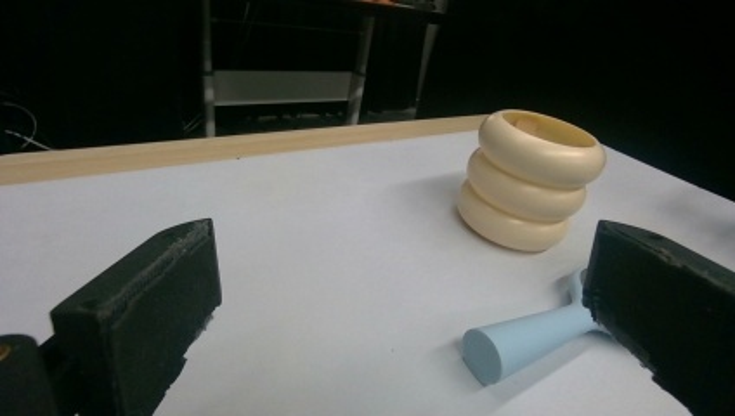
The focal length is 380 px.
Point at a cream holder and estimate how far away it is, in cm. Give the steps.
Location: (536, 160)
Edge pixels: (468, 161), (584, 200)
Span in pixels = sqrt((584 - 468)^2 + (200 - 161)^2) = 122 px
True span ≈ 9.7 cm
Distance = focal length * true span / span in pixels = 380 * 9.7 / 122 = 30.2 cm
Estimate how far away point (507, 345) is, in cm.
20.6
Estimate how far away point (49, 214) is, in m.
0.26
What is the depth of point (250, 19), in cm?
161.7
